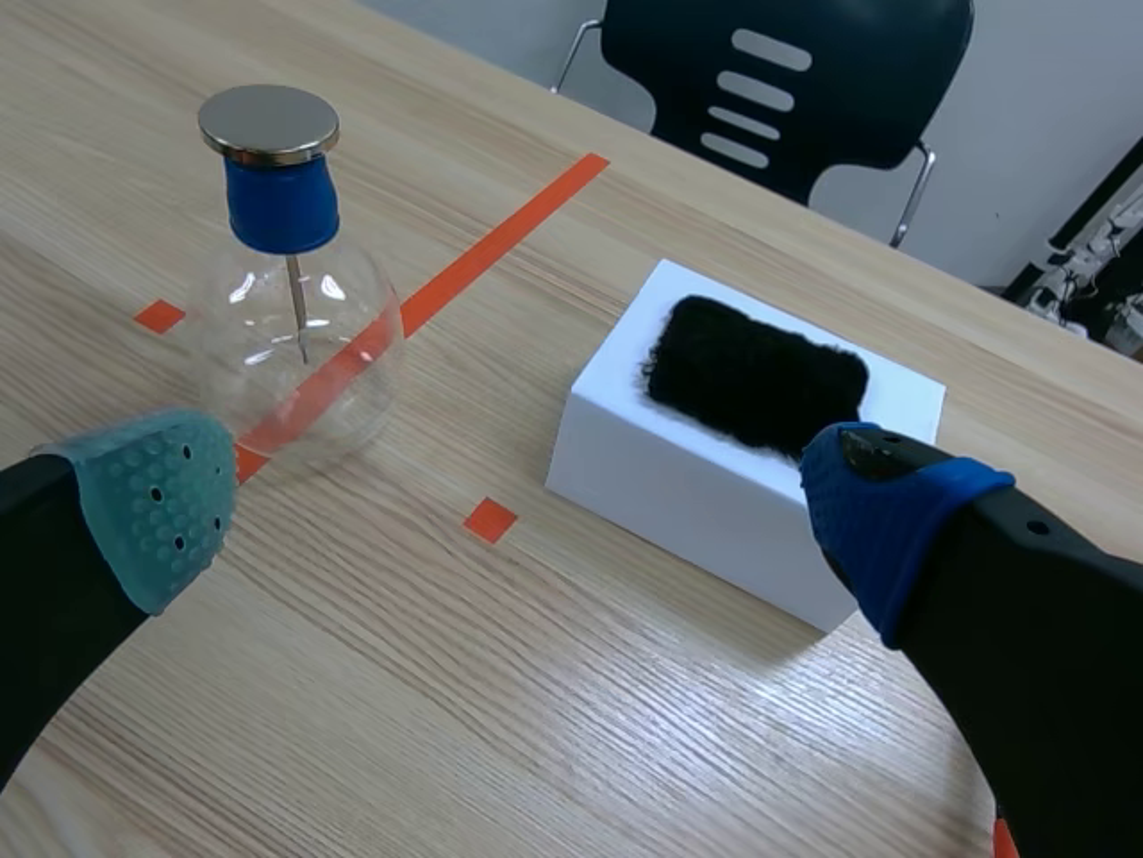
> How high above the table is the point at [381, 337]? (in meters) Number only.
0.066
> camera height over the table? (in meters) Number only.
0.297
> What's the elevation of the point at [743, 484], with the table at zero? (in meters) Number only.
0.073
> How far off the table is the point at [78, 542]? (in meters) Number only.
0.211
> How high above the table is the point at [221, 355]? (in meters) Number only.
0.070
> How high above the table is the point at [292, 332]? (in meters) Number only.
0.082
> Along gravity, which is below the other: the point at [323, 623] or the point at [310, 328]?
point at [323, 623]
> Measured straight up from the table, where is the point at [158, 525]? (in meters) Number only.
0.201
